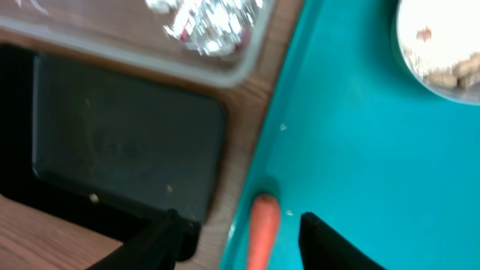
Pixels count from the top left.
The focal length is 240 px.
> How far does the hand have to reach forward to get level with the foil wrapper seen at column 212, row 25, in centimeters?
Roughly 19.5 cm
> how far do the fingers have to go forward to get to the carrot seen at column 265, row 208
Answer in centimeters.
Roughly 11.4 cm
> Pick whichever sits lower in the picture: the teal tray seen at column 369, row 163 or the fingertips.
The fingertips
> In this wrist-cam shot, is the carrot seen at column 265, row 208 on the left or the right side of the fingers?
Right
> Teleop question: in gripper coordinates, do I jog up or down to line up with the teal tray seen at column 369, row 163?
Down
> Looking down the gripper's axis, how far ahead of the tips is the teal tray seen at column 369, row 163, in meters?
Roughly 0.130 m
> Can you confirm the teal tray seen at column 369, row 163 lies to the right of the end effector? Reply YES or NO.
YES
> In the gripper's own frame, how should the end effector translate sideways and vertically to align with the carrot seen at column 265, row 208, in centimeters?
2.5 cm right, 9.9 cm down
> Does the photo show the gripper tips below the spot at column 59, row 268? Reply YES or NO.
NO
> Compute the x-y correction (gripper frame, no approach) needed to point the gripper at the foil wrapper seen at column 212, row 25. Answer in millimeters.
28 mm left, 64 mm up
